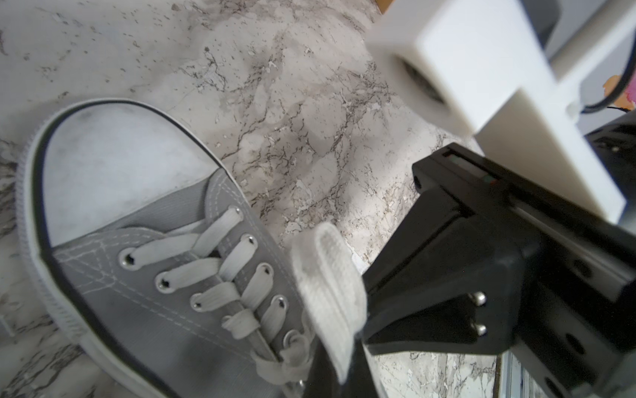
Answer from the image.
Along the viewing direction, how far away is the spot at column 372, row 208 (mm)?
About 256 mm.
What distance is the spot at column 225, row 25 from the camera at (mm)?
About 232 mm.
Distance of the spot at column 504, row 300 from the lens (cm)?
About 9 cm.
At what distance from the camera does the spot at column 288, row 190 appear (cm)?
About 21 cm.
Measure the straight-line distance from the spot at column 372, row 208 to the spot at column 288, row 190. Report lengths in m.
About 0.09 m.
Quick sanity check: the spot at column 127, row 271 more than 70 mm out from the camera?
Yes.
